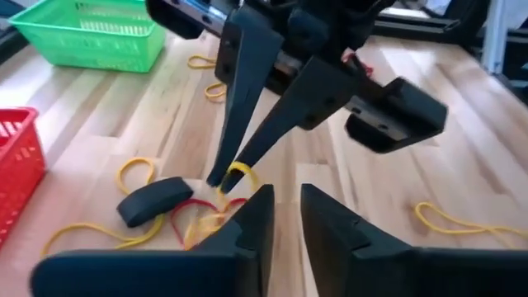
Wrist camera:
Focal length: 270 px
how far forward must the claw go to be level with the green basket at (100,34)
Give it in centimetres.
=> Estimated 23.3 cm.
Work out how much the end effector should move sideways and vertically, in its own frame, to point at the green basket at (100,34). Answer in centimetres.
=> Move 20.1 cm to the left and 7.8 cm up.
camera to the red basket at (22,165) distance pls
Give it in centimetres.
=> Around 19.8 cm.
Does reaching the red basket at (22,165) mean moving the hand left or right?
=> Going by the photo, left.
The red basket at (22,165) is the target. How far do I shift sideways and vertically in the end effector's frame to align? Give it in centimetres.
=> Aligning the claw with the red basket at (22,165) in the tool frame takes 19.2 cm to the left and 2.2 cm down.
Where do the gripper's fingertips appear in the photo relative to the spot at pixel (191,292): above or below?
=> In the photo, the gripper's fingertips are above the spot at pixel (191,292).
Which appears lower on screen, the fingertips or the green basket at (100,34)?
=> In the photo, the fingertips appear lower than the green basket at (100,34).
